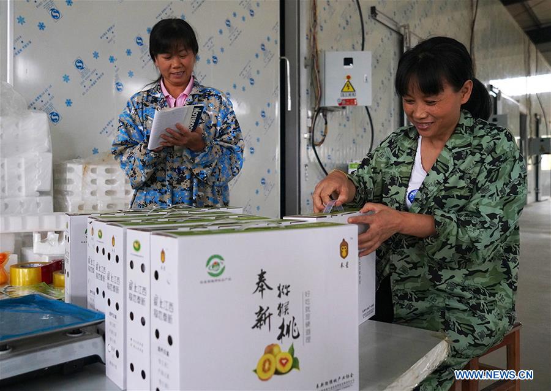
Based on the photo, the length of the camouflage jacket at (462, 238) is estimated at 0.7 meters.
